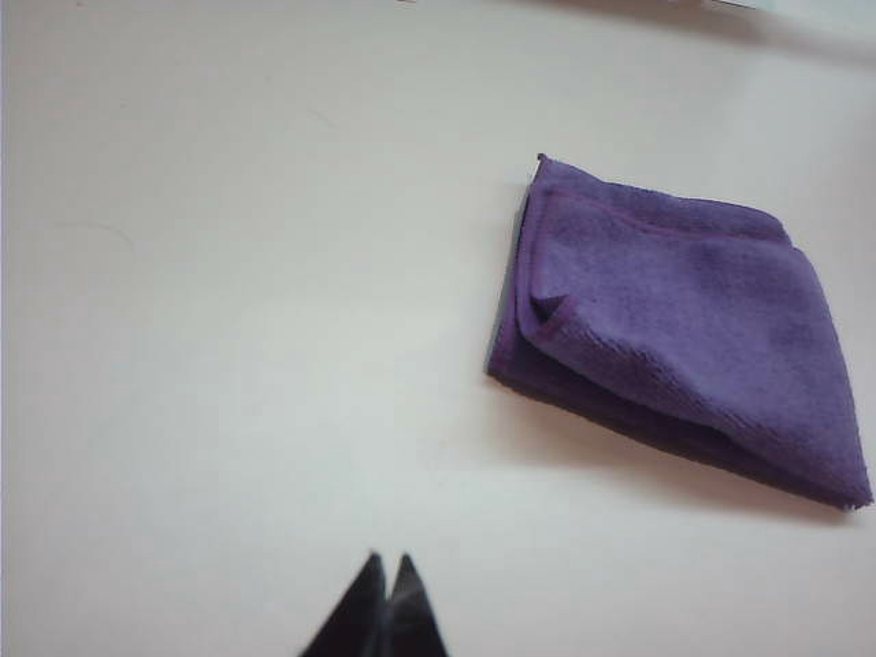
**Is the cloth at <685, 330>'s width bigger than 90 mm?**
yes

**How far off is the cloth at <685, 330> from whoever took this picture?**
Looks like 27.0 cm.

